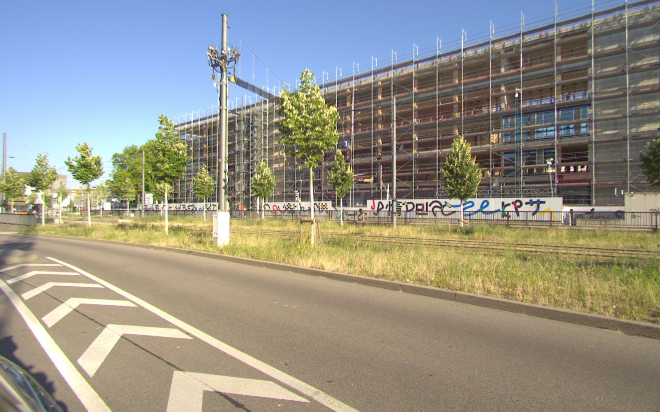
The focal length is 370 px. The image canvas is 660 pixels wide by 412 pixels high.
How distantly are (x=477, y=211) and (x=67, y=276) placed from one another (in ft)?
115

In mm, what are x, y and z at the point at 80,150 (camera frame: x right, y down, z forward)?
(-16617, -3592, 24591)

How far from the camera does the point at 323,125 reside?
12.4 m

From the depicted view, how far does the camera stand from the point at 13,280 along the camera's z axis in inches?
315

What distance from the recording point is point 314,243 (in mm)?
12099

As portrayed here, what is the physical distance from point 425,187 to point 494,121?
1096 cm

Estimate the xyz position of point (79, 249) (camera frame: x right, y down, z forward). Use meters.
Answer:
(-10.00, 1.69, 14.75)

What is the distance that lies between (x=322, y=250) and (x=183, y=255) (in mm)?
4493

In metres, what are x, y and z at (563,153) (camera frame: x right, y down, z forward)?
(26.59, -5.86, 42.61)

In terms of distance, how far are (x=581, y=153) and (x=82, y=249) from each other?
49252mm

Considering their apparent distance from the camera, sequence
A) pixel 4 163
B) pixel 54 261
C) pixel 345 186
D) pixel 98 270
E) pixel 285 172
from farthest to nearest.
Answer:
1. pixel 285 172
2. pixel 4 163
3. pixel 345 186
4. pixel 54 261
5. pixel 98 270

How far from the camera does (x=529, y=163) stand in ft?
134

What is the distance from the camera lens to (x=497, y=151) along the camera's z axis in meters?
41.3

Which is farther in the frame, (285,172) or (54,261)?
(285,172)

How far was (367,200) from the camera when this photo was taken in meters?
51.2

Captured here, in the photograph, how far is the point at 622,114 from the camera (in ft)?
117

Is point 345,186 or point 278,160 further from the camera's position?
point 278,160

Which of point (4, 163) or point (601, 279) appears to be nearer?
point (601, 279)

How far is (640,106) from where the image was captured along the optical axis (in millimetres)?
34761

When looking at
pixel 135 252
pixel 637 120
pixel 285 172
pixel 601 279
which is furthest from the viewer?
pixel 285 172

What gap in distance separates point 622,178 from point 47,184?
170ft

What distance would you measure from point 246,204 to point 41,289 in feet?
213

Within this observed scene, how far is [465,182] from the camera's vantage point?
2401 centimetres
